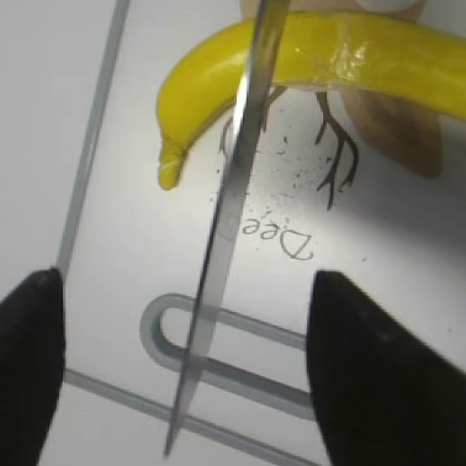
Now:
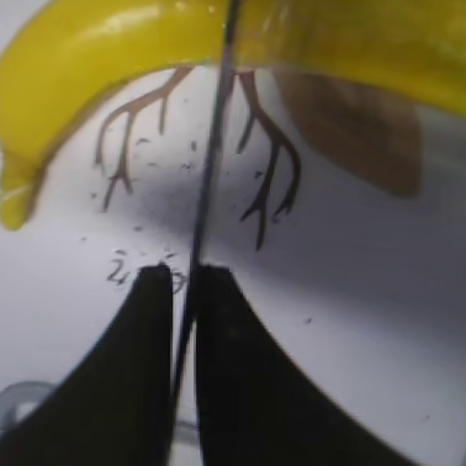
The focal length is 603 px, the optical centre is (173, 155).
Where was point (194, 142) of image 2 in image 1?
[285, 137]
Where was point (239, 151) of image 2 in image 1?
[316, 143]
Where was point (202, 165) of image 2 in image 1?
[291, 153]
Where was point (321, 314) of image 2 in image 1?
[371, 257]
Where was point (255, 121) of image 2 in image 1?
[327, 124]
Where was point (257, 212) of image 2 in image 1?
[328, 185]
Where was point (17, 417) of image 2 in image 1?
[164, 318]
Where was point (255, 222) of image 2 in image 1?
[327, 191]
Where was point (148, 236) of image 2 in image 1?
[254, 198]
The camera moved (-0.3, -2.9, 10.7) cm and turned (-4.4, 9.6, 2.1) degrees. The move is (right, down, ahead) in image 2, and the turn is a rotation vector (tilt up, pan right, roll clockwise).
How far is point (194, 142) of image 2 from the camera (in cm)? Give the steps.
In image 1: (285, 137)
Lens distortion: small
Without the rotation = (285, 137) rotated by (4.4, -9.6, -2.1) degrees = (181, 89)
Parallax in y = 89 - 142 = -53 px
Pixels from centre = 89 - 155 = -66 px
Depth = (focal length * move down - pixels from centre * move ahead) / parallax = (603 * (-2.9) - (-66) * 10.7) / (-53) = (-1748.7 - (-706.2)) / (-53) = -1042.5 / (-53) = 19.7 cm
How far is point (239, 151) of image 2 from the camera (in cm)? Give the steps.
In image 1: (316, 143)
Lens distortion: small
Without the rotation = (316, 143) rotated by (4.4, -9.6, -2.1) degrees = (211, 94)
Parallax in y = 94 - 151 = -57 px
Pixels from centre = 94 - 155 = -61 px
Depth = (focal length * move down - pixels from centre * move ahead) / parallax = (603 * (-2.9) - (-61) * 10.7) / (-57) = (-1748.7 - (-652.7)) / (-57) = -1096 / (-57) = 19.2 cm
